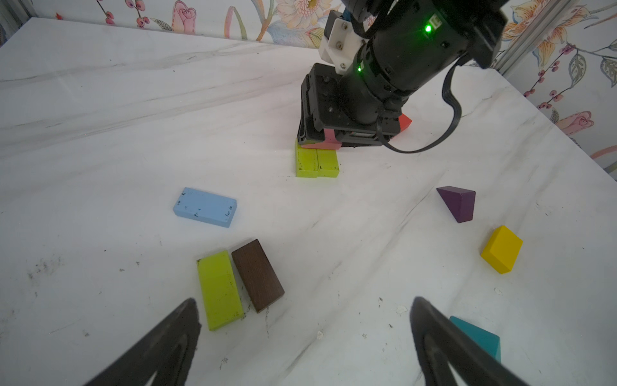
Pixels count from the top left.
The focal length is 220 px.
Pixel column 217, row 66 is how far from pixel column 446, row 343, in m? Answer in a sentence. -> They're about 0.478 m apart.
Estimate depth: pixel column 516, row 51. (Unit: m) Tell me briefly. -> Depth: 0.650 m.
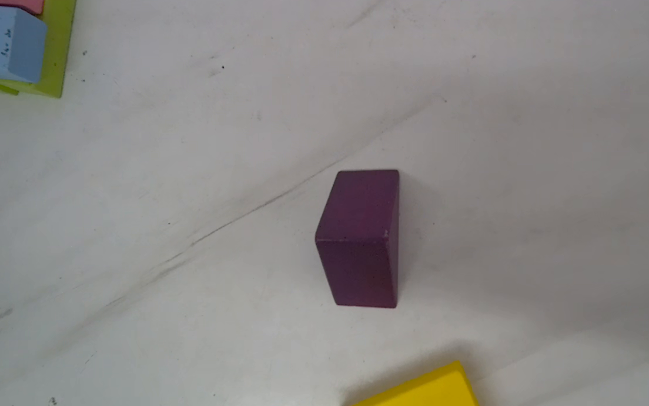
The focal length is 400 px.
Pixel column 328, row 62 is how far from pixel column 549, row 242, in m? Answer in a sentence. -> They're about 0.124 m apart.
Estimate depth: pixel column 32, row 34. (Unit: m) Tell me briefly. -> Depth: 0.222 m.
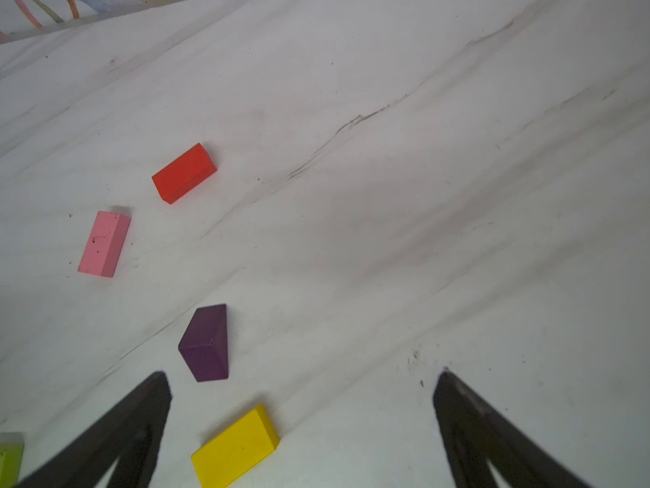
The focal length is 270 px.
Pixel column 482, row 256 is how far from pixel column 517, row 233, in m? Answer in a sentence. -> They're about 0.034 m apart.
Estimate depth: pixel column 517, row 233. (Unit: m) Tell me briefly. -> Depth: 0.239 m.
